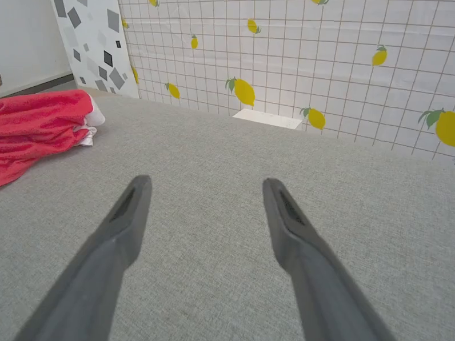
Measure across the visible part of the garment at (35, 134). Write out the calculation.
Physical size ≈ 8.4 cm
Edges: (17, 96), (46, 156)
Size in the image = √((46 - 17)² + (156 - 96)²) = 67 px
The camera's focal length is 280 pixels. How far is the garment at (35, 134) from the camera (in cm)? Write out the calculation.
Depth = focal length · physical size / size in the image = 280 · 8.4 / 67 = 35.1 cm
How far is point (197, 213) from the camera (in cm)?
26.5
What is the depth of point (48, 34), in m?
1.824
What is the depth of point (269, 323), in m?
0.180
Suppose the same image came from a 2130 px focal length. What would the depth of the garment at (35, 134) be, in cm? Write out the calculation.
Depth = focal length · physical size / size in the image = 2130 · 8.4 / 67 = 267.0 cm
